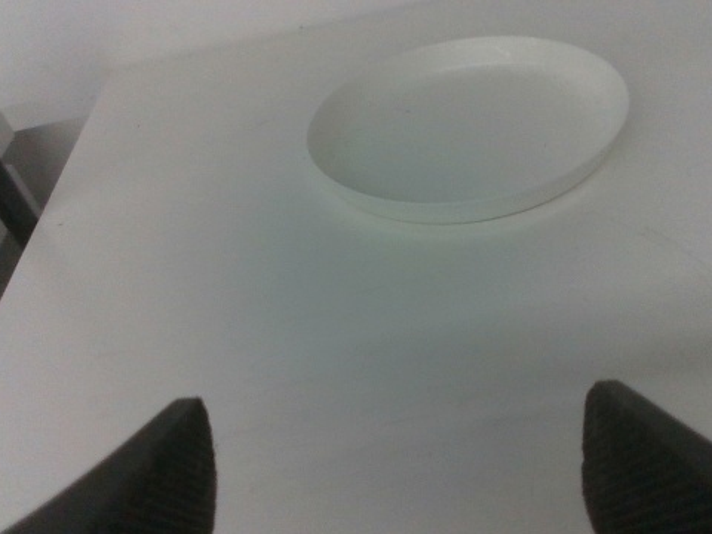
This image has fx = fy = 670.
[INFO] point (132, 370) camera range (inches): 12.4
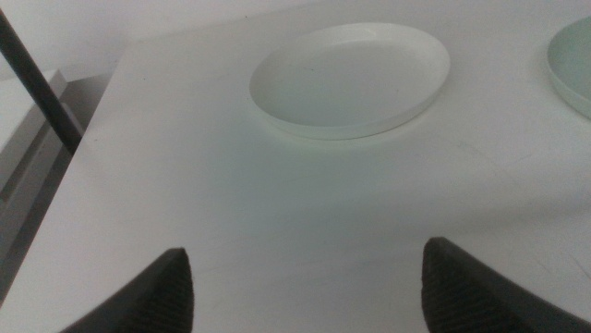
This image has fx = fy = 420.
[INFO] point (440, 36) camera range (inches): 17.9
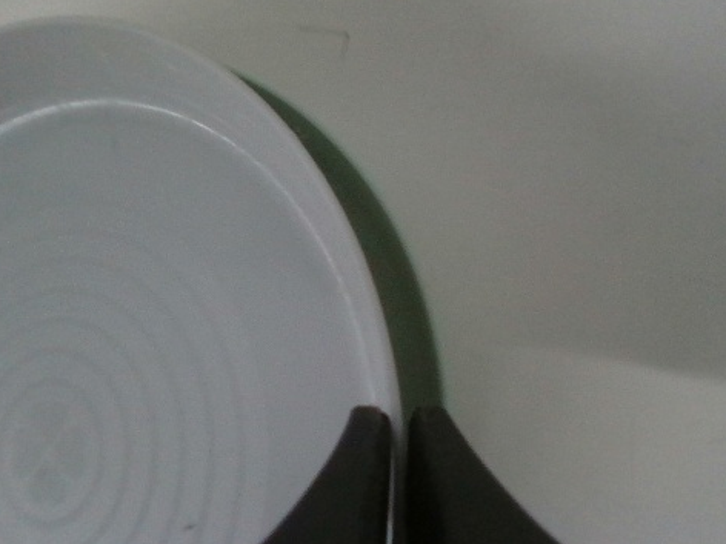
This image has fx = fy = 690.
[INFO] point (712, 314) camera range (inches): 6.1
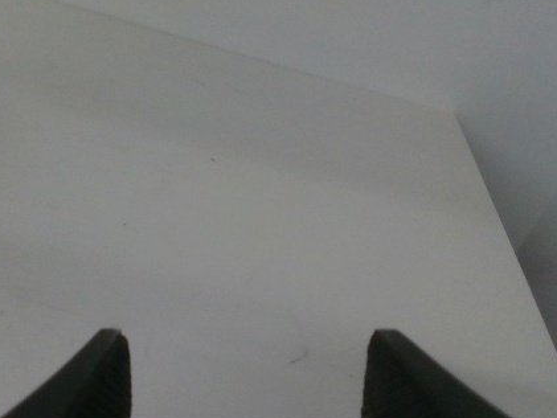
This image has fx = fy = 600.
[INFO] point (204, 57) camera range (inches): 23.2
